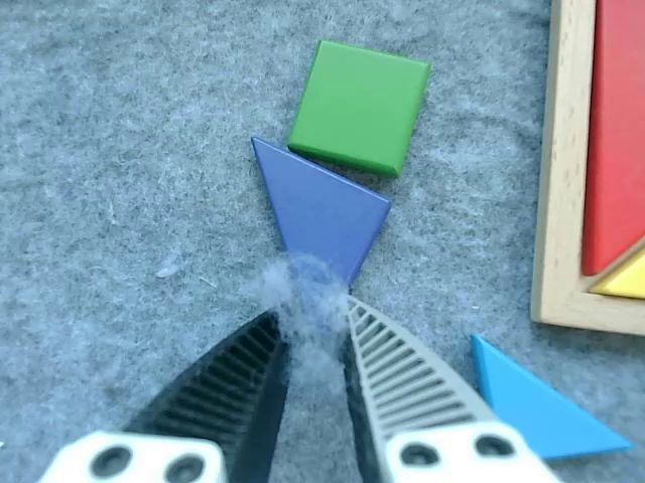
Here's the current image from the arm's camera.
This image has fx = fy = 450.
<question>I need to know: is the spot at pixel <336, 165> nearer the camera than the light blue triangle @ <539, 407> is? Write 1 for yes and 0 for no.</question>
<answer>0</answer>
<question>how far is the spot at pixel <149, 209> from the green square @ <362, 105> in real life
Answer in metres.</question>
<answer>0.074 meters</answer>
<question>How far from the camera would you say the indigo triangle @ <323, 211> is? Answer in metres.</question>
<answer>0.130 meters</answer>
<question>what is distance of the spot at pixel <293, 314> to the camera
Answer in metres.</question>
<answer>0.117 meters</answer>
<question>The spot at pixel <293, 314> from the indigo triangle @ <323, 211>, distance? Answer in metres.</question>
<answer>0.031 meters</answer>
